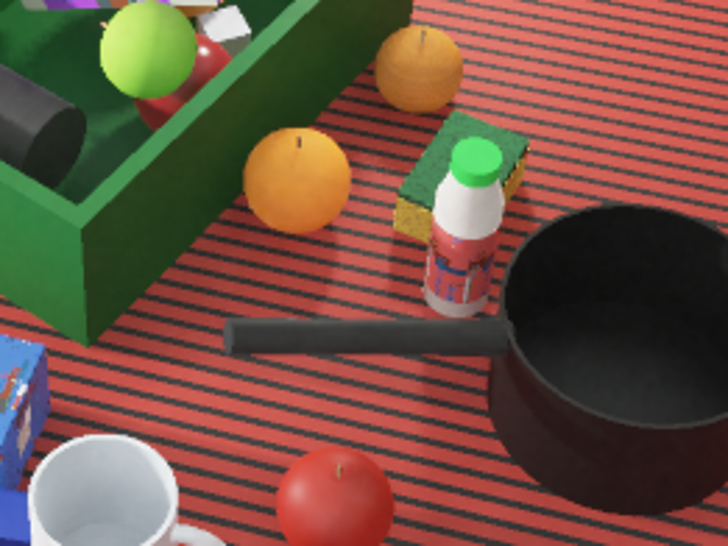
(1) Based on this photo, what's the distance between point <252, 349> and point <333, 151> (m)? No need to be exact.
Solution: 0.2
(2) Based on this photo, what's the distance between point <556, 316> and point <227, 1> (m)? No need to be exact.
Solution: 0.4
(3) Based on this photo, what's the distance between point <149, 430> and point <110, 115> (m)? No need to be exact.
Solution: 0.3
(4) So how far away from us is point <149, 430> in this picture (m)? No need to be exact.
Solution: 1.3
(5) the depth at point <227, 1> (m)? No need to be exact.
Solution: 1.5
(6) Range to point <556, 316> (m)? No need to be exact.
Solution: 1.3
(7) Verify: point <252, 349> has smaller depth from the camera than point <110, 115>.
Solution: Yes.
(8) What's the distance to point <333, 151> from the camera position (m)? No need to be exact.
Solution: 1.3
